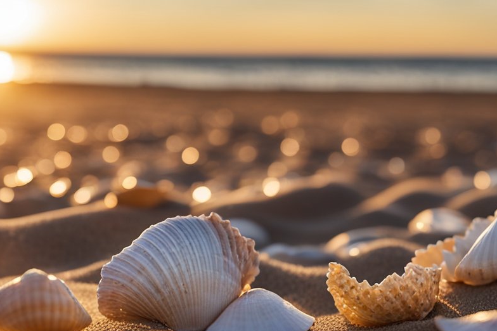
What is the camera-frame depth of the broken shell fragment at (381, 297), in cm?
27.8
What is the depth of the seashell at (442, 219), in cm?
46.0
